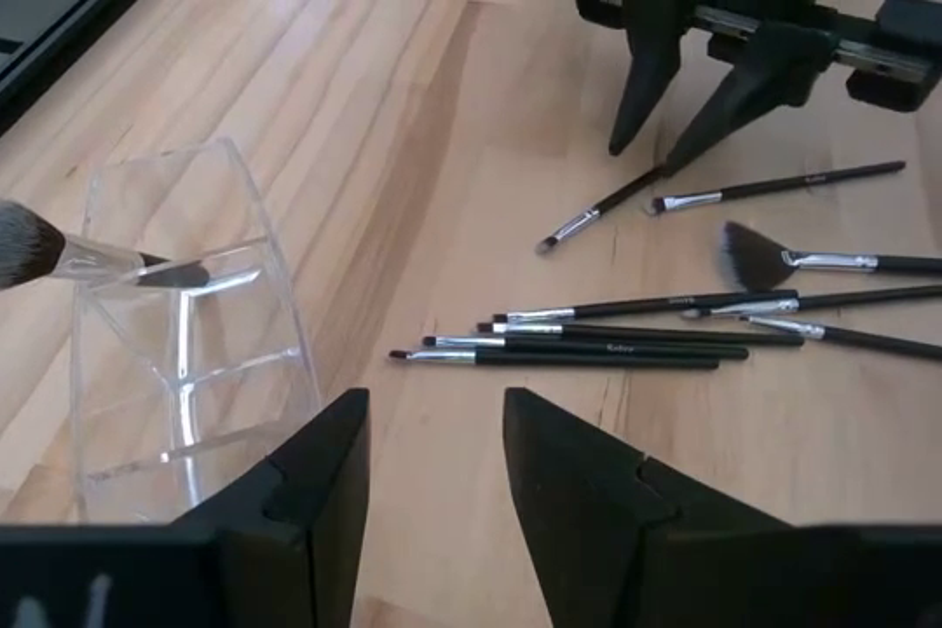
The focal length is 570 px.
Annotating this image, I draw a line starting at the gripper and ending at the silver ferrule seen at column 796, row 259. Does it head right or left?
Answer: Right
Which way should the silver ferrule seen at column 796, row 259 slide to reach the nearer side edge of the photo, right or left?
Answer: Right
